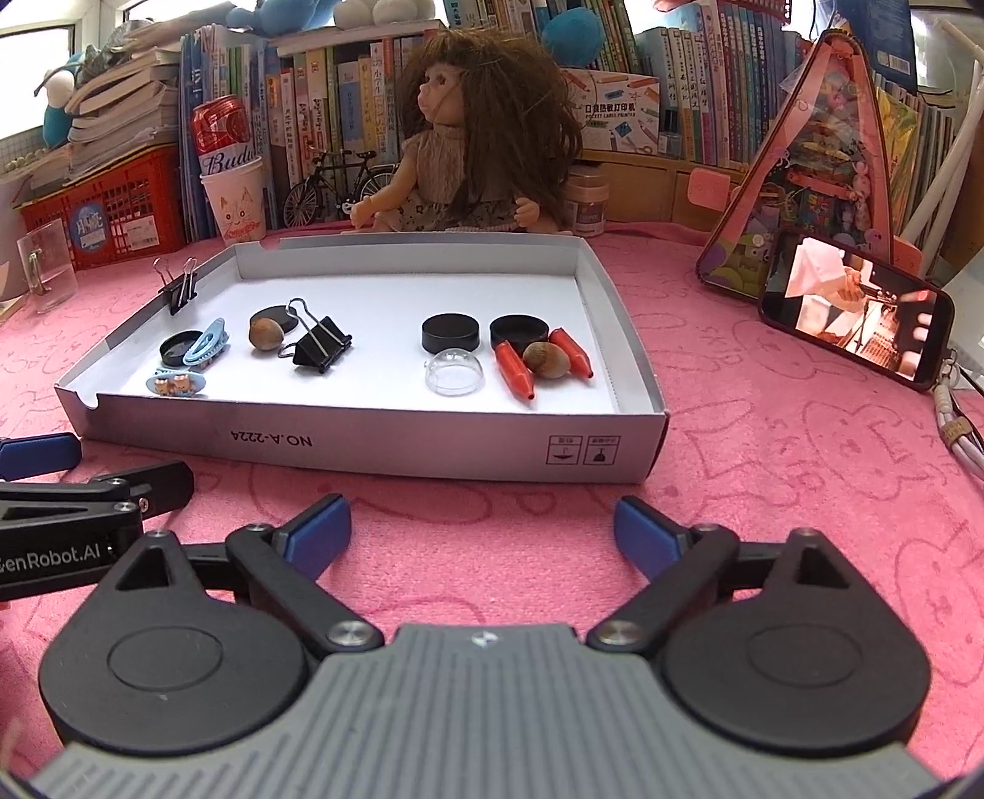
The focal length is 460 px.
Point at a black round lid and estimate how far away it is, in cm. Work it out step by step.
Pixel: (446, 331)
Endpoints: (422, 335), (478, 330)
Size in pixels = √((478 - 422)² + (335 - 330)²) = 56 px
True size ≈ 3.2 cm
Distance from the camera = focal length × true size / size in pixels = 460 × 3.2 / 56 = 26.3 cm
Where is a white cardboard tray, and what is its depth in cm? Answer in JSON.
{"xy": [370, 414], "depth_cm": 15.9}
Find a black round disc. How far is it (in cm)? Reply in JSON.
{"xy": [281, 320], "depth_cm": 27.3}
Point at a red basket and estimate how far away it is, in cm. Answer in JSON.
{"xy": [124, 212], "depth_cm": 45.9}
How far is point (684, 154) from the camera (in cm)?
45.8
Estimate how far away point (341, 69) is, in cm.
44.2
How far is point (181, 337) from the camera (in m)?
0.260
